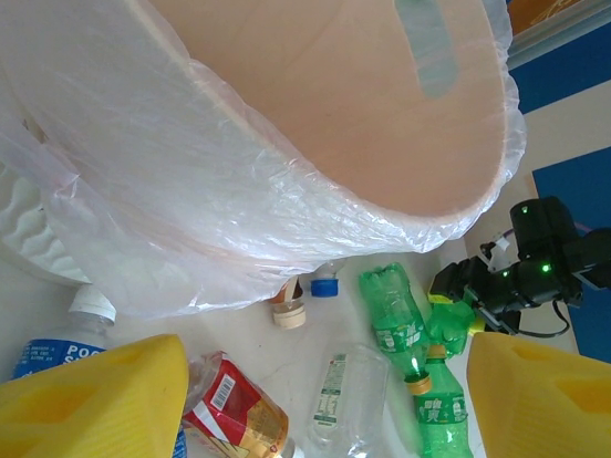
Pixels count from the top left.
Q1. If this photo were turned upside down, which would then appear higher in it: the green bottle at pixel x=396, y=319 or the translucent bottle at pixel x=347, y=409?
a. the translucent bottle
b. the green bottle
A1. a

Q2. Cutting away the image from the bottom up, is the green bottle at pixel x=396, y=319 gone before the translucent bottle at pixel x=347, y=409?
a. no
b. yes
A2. a

